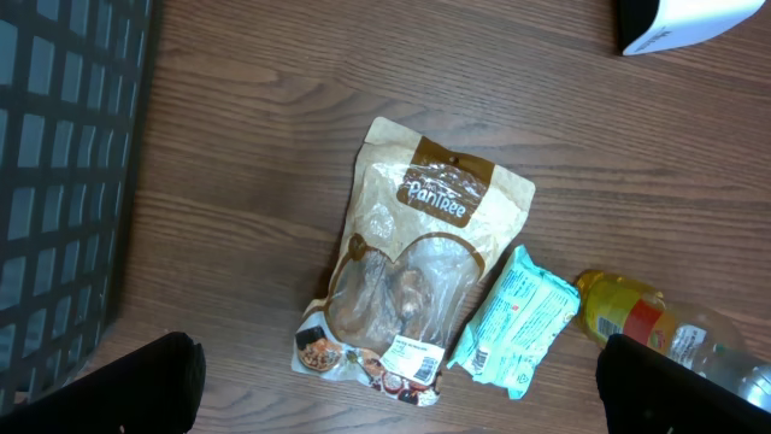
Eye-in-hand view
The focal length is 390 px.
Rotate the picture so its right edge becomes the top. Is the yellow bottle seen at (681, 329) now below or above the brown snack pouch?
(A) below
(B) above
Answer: B
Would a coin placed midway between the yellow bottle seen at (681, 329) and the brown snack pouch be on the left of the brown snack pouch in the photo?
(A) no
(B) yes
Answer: A
